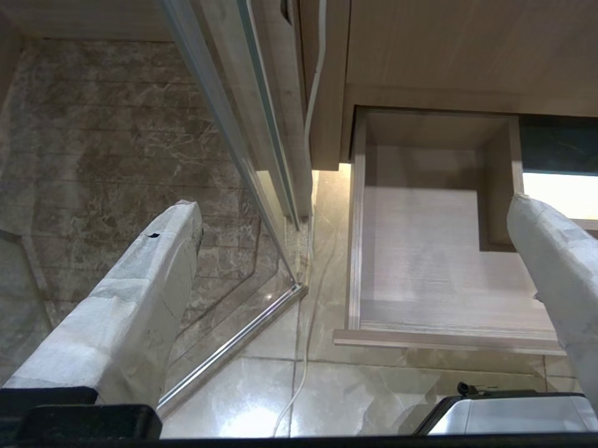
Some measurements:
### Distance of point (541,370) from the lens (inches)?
Around 33 inches.

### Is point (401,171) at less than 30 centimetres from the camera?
No.

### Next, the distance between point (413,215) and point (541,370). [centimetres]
Around 48 centimetres.

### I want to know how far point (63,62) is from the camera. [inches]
Around 42 inches.

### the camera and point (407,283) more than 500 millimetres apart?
Yes.

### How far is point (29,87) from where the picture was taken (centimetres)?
Around 104 centimetres.

